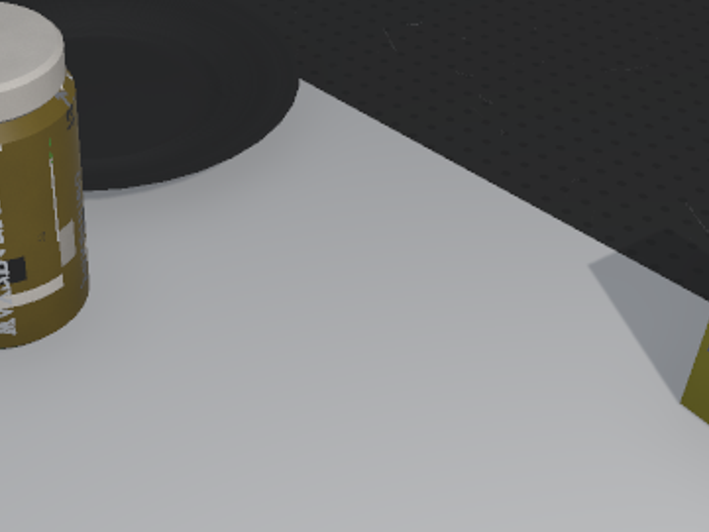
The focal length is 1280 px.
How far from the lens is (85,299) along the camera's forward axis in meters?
0.51

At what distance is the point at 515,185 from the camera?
606 mm

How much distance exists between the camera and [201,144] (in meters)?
0.59

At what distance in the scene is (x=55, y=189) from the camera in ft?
1.50

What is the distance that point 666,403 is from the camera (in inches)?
19.58

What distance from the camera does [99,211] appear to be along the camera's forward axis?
1.860 feet
